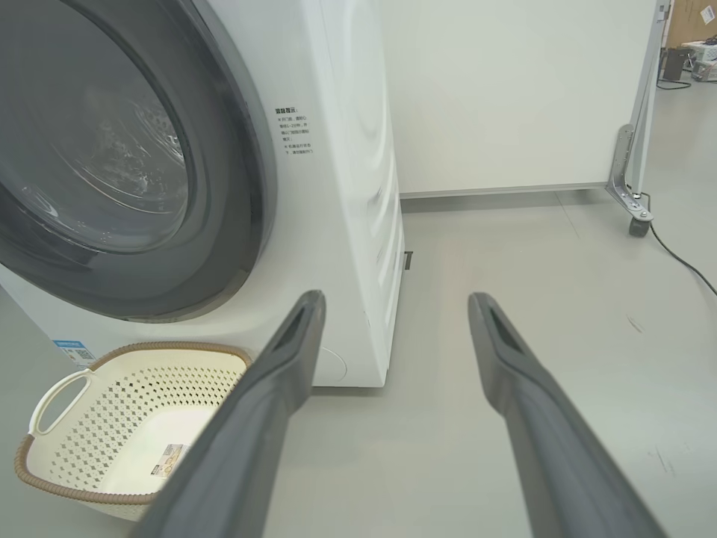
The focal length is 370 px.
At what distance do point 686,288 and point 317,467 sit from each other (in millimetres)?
804

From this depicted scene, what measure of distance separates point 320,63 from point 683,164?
4.603 feet

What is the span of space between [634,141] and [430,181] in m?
0.52

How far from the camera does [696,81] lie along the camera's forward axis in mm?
1959

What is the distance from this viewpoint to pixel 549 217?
3.346 ft

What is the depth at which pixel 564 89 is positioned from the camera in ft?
2.78

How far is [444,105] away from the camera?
2.972ft

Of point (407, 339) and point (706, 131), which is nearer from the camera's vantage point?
point (407, 339)

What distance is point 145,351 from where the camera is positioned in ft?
1.95

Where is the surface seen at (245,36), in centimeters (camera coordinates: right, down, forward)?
(-9.7, -19.9, 33.3)

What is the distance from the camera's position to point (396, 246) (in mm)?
750

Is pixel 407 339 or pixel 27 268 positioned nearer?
pixel 27 268

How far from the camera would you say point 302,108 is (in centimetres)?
35.9

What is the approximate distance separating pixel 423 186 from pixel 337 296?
0.64m

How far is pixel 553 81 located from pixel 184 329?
919 millimetres

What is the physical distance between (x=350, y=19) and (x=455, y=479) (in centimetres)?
59.0

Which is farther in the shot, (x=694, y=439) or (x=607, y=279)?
(x=607, y=279)

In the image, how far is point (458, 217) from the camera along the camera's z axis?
1.09m

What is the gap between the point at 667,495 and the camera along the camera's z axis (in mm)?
420

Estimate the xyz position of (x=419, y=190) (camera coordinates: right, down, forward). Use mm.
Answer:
(169, -223, 1042)

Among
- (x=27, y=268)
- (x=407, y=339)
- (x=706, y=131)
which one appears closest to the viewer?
(x=27, y=268)

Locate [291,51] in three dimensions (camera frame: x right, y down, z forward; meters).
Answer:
(-0.057, -0.188, 0.334)

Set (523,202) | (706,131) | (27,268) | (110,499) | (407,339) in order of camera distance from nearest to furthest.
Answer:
(110,499)
(27,268)
(407,339)
(523,202)
(706,131)
